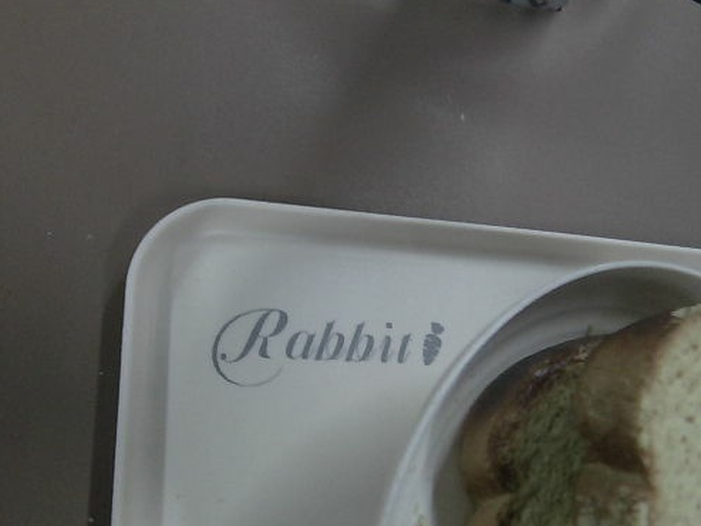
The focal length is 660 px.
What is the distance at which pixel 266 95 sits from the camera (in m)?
0.264

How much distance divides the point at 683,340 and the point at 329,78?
18.0cm

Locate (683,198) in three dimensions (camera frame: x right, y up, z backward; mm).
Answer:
(158, 31, -325)

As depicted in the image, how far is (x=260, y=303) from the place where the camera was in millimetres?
233

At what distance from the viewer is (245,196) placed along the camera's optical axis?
0.246 metres

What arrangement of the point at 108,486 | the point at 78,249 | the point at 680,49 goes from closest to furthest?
the point at 108,486, the point at 78,249, the point at 680,49

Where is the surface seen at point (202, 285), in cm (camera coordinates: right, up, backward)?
(-5.1, -0.8, -22.8)

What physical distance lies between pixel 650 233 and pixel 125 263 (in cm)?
23.0

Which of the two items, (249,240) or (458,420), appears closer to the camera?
(458,420)

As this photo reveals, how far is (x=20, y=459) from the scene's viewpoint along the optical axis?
0.630 ft

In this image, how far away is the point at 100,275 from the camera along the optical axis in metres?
0.218

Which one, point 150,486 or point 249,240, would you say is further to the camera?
point 249,240

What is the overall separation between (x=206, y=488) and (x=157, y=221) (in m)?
0.093

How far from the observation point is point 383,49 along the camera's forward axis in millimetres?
291

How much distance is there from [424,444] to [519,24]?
0.227 m

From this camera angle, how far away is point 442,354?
0.251 meters

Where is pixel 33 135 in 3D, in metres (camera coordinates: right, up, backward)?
(-0.110, 0.044, -0.226)

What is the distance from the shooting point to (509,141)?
0.299m

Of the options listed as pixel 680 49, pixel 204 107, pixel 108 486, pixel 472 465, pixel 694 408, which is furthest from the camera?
pixel 680 49

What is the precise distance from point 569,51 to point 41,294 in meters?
0.263

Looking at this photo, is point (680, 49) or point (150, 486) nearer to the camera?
point (150, 486)

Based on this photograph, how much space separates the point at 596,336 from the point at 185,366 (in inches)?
5.23

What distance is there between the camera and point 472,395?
0.618 ft
